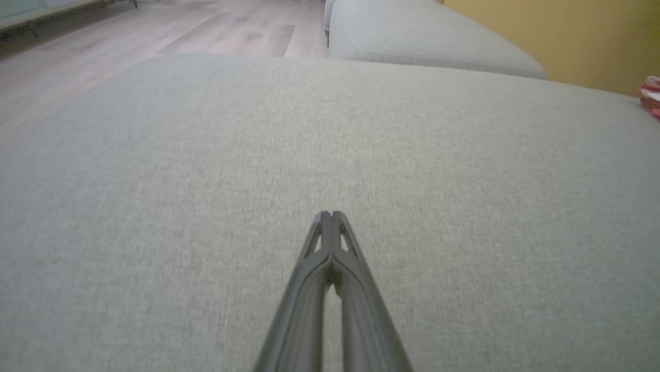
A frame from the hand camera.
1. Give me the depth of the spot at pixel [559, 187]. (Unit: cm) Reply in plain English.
The spot at pixel [559, 187] appears at a camera distance of 21.0 cm.
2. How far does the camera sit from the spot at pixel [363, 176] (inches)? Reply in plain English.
Measured from the camera, the spot at pixel [363, 176] is 8.0 in away.
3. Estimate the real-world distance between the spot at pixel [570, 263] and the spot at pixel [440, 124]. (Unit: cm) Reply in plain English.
The estimated distance from the spot at pixel [440, 124] to the spot at pixel [570, 263] is 16.0 cm.
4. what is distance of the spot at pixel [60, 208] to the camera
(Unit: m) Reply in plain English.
The spot at pixel [60, 208] lies at roughly 0.168 m from the camera.
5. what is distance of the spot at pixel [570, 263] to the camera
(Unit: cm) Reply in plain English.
The spot at pixel [570, 263] lies at roughly 16.9 cm from the camera.
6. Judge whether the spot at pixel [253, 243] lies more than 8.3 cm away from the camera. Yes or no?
yes
